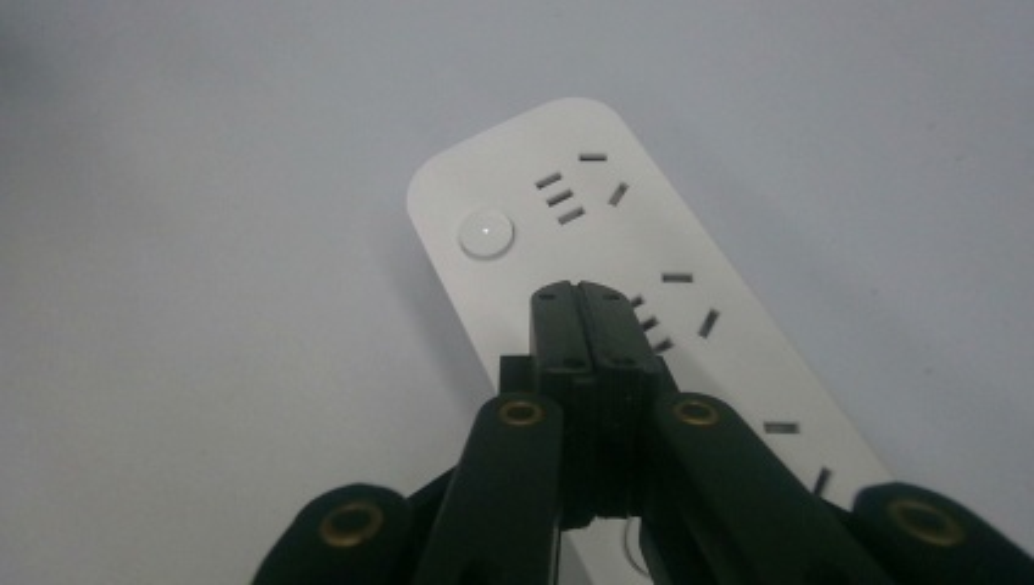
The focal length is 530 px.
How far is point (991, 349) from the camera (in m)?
0.15
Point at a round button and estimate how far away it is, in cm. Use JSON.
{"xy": [486, 232], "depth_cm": 13.8}
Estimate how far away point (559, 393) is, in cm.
7.4
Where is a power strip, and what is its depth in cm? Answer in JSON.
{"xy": [732, 354], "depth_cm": 12.2}
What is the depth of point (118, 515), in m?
0.15
